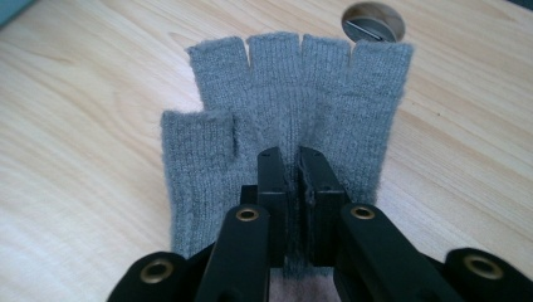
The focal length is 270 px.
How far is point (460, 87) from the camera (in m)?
0.198
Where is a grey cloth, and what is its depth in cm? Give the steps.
Location: (313, 95)
Opposite edges: (164, 151), (389, 128)
Size in the image = √((389 − 164)² + (151 − 128)²) = 226 px
True size ≈ 10.3 cm
Distance from the camera = focal length × true size ÷ size in the image = 270 × 10.3 ÷ 226 = 12.3 cm
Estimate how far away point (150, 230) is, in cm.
15.2
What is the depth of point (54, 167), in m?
0.166
